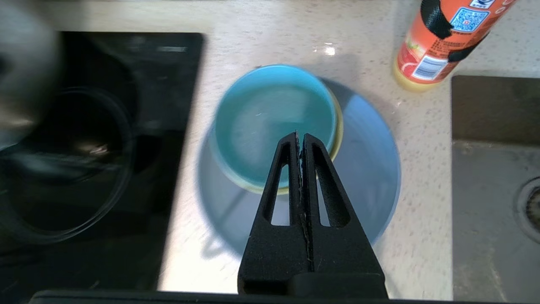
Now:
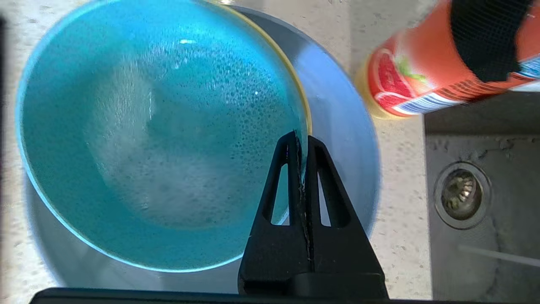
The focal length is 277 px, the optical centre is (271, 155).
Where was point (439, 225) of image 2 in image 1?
[521, 239]
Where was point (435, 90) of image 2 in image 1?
[425, 53]
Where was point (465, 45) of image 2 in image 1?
[428, 20]
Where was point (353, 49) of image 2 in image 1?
[393, 46]
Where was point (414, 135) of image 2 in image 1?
[440, 104]
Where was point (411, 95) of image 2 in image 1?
[416, 61]
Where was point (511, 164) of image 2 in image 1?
out of view
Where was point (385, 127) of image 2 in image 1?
[415, 97]
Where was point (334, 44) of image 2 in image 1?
[380, 44]
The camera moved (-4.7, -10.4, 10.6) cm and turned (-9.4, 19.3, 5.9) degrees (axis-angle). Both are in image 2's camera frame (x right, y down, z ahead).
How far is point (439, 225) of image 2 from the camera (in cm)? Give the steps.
Same point in image 1: (521, 239)
Lens distortion: small
Corrected for the turn = (521, 239) rotated by (9.4, -19.3, -5.9) degrees = (387, 164)
Disparity in y = 164 − 225 = -61 px
Pixels from centre = 164 − 155 = 9 px
Depth = (focal length × move down − pixels from centre × move ahead) ÷ disparity = (277 × (-10.4) − 9 × 10.6) ÷ (-61) = (-2880.8 − 95.4) ÷ (-61) = -2976.2 ÷ (-61) = 48.8 cm
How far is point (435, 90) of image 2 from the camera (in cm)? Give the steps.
Same point in image 1: (425, 53)
Lens distortion: small
Corrected for the turn = (425, 53) rotated by (9.4, -19.3, -5.9) degrees = (313, 2)
Disparity in x = 313 − 435 = -122 px
Pixels from centre = 313 − 271 = 42 px
Depth = (focal length × move right − pixels from centre × move ahead) ÷ disparity = (277 × (-4.7) − 42 × 10.6) ÷ (-122) = (-1301.9 − 445.2) ÷ (-122) = -1747.1 ÷ (-122) = 14.3 cm
